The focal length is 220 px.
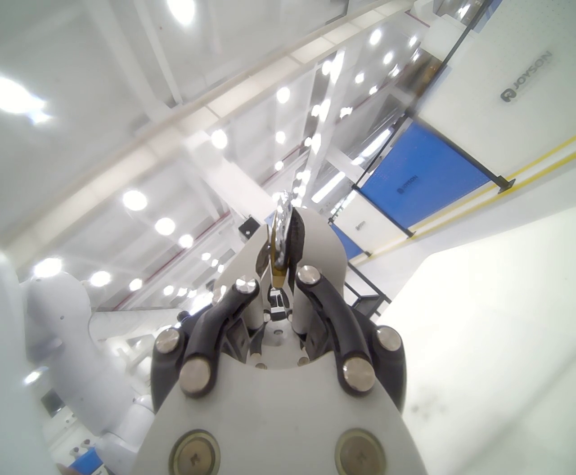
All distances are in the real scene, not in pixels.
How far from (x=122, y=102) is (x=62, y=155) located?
78.8 centimetres

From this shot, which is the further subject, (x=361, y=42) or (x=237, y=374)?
(x=361, y=42)

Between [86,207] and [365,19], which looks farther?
[365,19]

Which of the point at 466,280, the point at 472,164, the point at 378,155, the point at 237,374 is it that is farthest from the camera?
the point at 378,155

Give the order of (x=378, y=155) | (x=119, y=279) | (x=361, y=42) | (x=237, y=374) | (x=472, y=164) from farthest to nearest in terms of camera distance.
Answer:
(x=119, y=279), (x=361, y=42), (x=378, y=155), (x=472, y=164), (x=237, y=374)

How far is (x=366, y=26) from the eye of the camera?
3.012 metres

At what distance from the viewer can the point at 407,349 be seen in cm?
40.7

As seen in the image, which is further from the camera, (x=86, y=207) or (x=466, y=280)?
(x=86, y=207)

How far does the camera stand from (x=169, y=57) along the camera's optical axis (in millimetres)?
2119

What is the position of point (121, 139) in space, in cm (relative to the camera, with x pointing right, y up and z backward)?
(-178.7, 99.6, -233.3)

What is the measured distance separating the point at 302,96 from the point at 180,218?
296.6cm

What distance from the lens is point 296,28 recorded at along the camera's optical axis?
284.5 cm

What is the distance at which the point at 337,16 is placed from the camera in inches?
124.93

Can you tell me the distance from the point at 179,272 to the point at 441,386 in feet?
17.681

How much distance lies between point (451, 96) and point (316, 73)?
2437mm

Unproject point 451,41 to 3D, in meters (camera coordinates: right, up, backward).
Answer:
(2.773, 3.087, -3.227)

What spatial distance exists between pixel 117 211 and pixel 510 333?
11.503 ft

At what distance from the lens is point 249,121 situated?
3198 mm

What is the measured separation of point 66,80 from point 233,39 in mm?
1742

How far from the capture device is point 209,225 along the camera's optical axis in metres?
4.601

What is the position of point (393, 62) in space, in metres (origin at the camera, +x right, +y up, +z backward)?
(2.305, 3.462, -4.281)

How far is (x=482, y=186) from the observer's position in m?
2.094

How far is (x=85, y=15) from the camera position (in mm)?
1458
